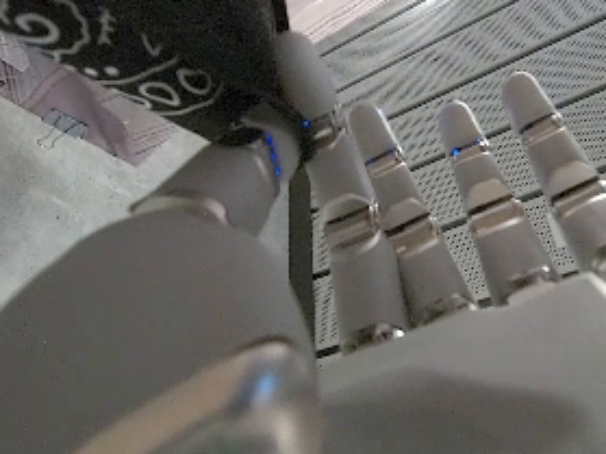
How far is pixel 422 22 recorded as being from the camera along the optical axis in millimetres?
1517

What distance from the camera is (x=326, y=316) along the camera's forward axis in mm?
1255

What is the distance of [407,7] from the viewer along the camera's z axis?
158.7 cm

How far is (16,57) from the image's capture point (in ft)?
2.209

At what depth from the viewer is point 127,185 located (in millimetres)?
1022

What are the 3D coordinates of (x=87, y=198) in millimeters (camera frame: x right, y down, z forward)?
(-371, -50, 943)

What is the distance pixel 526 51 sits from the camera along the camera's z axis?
123.7 cm

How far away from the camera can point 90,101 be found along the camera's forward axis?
71.2cm

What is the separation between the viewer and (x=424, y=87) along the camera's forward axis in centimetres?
140.6

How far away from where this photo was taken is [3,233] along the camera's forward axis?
81.0 cm
